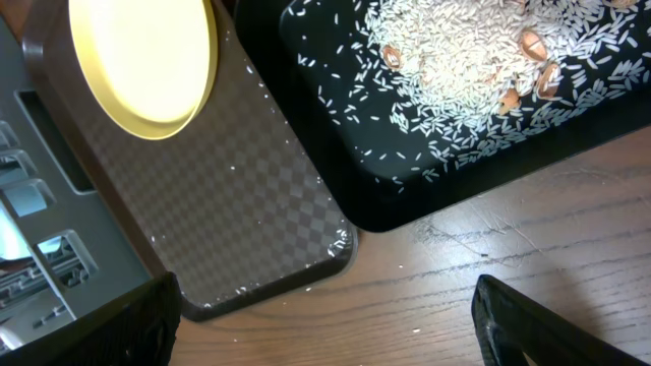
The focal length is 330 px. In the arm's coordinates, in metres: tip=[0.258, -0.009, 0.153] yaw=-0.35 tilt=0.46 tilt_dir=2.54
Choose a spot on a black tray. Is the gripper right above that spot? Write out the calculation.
Black tray: pixel (378, 209)
Going straight down, the gripper lands at: (422, 166)
Offset right in the picture: about -0.028 m
Offset up in the picture: about -0.035 m
Picture right, in the arm's axes = (cos(yaw), sin(yaw)) = (cos(-0.35), sin(-0.35)) = (0.939, -0.343)
Picture up, in the arm's axes = (-sin(yaw), cos(yaw)) = (0.343, 0.939)
Move = offset right * picture right + offset up * picture up = -0.028 * (0.939, -0.343) + (-0.035) * (0.343, 0.939) = (-0.038, -0.023) m
New position = tip + move = (0.258, -0.009) + (-0.038, -0.023) = (0.220, -0.032) m
Distance to move = sqrt((-0.038)^2 + (-0.023)^2) = 0.044 m
Lined up (within 0.02 m)? 0.044 >= 0.02, so no
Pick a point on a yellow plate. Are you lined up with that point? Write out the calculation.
Yellow plate: pixel (145, 40)
Going straight down, the gripper lands at: (422, 166)
Offset right in the picture: about -0.265 m
Offset up in the picture: about 0.093 m
Picture right, in the arm's axes = (cos(yaw), sin(yaw)) = (cos(-0.35), sin(-0.35)) = (0.939, -0.343)
Picture up, in the arm's axes = (-sin(yaw), cos(yaw)) = (0.343, 0.939)
Move = offset right * picture right + offset up * picture up = -0.265 * (0.939, -0.343) + 0.093 * (0.343, 0.939) = (-0.217, 0.178) m
New position = tip + move = (0.258, -0.009) + (-0.217, 0.178) = (0.041, 0.169) m
Distance to move = sqrt((-0.217)^2 + 0.178^2) = 0.281 m
Lined up (within 0.02 m)? 0.281 >= 0.02, so no
